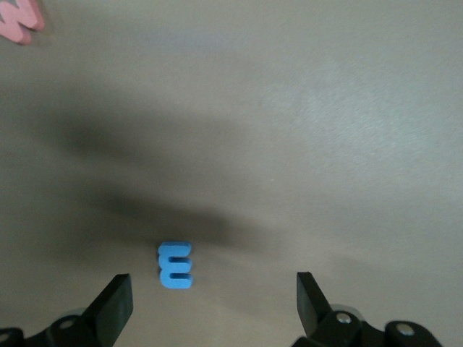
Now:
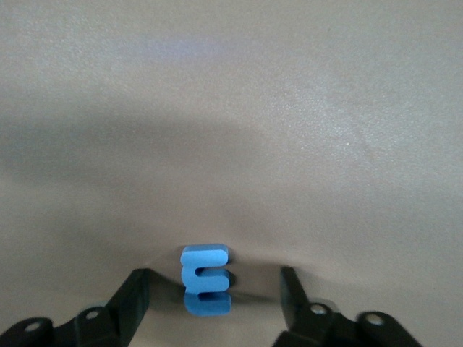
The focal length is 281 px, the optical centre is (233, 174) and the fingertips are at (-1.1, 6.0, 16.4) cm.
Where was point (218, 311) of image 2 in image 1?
[183, 286]
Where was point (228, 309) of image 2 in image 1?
[189, 285]
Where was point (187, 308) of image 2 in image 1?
[162, 283]
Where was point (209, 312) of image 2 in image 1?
[176, 286]
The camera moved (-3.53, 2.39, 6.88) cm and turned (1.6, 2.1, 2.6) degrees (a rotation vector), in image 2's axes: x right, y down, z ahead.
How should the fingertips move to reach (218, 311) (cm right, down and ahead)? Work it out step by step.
In image 1: (183, 286)
Lens distortion: small
Corrected for the turn = (183, 286) rotated by (-1.6, -2.1, -2.6) degrees = (177, 298)
Disparity in x = 177 - 218 = -41 px
Pixels from centre = 177 - 233 = -56 px
Depth = (focal length × move right - pixels from centre × move ahead) / disparity = (281 × (-3.53) - (-56) × 6.88) / (-41) = (-991.93 - (-385.28)) / (-41) = -606.65 / (-41) = 14.8 cm
Right of the camera = (x - centre x) × depth / focal length = (218 - 233) × 14.8 / 281 = -0.8 cm
Down from the camera = (y - centre y) × depth / focal length = (311 - 174) × 14.8 / 281 = 7.2 cm
Offset = (right, down, depth) - fingertips = (-0.8, 7.2, 14.8) - (-1.1, 6.0, 16.4) = (0.3, 1.2, -1.6) cm
Would closing now pinch that exact spot? maybe
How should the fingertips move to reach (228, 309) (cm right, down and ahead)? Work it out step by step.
In image 1: (189, 285)
Lens distortion: small
Corrected for the turn = (189, 285) rotated by (-1.6, -2.1, -2.6) degrees = (183, 297)
Disparity in x = 183 - 228 = -45 px
Pixels from centre = 183 - 233 = -50 px
Depth = (focal length × move right - pixels from centre × move ahead) / disparity = (281 × (-3.53) - (-50) × 6.88) / (-45) = (-991.93 - (-344)) / (-45) = -647.93 / (-45) = 14.4 cm
Right of the camera = (x - centre x) × depth / focal length = (228 - 233) × 14.4 / 281 = -0.3 cm
Down from the camera = (y - centre y) × depth / focal length = (309 - 174) × 14.4 / 281 = 6.9 cm
Offset = (right, down, depth) - fingertips = (-0.3, 6.9, 14.4) - (-1.1, 6.0, 16.4) = (0.8, 0.9, -2.0) cm
Would closing now pinch that exact spot? yes
